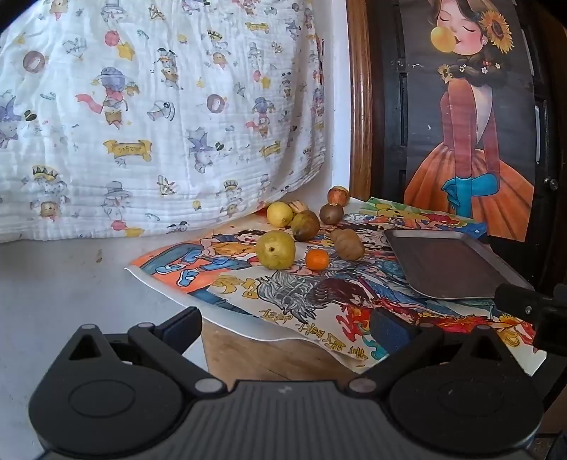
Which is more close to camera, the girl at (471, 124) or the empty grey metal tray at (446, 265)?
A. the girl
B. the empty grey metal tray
B
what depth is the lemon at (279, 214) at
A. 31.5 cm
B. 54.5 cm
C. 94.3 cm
B
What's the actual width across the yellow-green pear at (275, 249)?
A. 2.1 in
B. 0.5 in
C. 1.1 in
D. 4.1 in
A
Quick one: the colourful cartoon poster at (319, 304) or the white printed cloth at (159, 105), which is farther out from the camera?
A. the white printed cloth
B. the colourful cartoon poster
A
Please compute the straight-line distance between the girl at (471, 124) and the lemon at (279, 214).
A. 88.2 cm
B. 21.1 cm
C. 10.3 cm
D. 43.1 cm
A
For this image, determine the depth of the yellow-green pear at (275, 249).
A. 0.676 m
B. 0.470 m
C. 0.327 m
C
